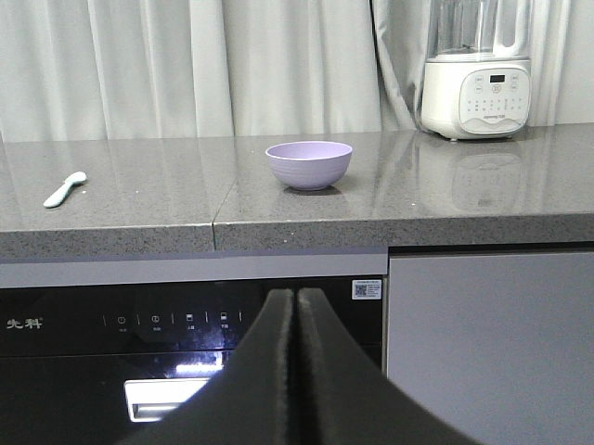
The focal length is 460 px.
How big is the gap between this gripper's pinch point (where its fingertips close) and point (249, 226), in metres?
0.47

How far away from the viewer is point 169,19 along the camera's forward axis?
3.660ft

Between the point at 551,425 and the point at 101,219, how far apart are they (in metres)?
0.72

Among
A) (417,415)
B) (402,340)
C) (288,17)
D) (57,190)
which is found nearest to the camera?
(417,415)

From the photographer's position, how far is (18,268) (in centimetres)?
62.2

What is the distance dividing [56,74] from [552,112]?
1230 millimetres

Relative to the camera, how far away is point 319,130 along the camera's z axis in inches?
47.14

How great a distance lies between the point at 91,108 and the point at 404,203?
0.90 metres

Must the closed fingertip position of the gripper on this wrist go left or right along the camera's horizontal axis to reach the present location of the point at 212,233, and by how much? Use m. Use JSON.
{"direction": "left", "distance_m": 0.107}

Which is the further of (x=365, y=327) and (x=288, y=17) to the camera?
(x=288, y=17)

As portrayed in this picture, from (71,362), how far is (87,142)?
662 mm

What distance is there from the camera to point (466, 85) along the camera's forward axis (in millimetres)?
945

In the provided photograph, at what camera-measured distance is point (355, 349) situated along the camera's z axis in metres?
0.09

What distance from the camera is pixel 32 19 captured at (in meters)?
1.13

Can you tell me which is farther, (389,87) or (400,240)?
(389,87)

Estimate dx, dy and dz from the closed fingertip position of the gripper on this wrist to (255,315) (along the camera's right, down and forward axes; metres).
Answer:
(-0.057, 0.121, 0.530)

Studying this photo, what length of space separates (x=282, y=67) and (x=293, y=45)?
0.186ft

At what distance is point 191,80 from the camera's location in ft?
3.83

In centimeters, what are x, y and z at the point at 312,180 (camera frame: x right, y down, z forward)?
(2.3, -4.0, 66.9)

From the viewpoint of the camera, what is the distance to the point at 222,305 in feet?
2.11

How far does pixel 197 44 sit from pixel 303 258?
73.0cm

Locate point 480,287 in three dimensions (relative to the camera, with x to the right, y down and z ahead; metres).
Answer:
(0.245, 0.107, 0.624)

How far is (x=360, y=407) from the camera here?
6.9 cm

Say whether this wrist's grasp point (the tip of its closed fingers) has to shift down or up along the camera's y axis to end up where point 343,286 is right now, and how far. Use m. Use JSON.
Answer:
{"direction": "down", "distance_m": 0.078}

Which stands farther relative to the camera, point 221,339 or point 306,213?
point 221,339

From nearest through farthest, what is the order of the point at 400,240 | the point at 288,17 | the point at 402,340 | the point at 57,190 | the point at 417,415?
the point at 417,415 < the point at 400,240 < the point at 402,340 < the point at 57,190 < the point at 288,17

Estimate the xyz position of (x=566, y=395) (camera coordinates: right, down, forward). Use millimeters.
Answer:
(393, 274, 681)
